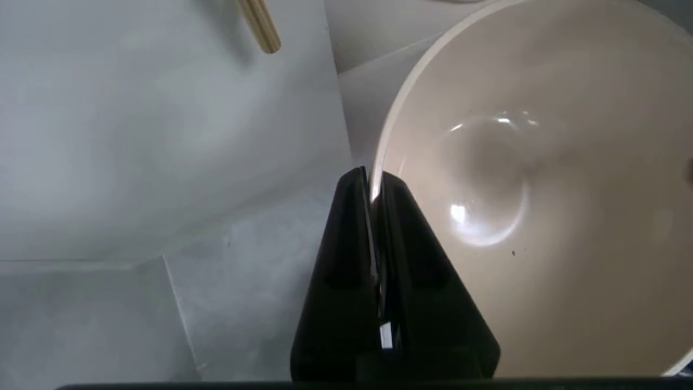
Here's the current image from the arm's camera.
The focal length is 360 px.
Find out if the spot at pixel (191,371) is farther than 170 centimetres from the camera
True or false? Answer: False
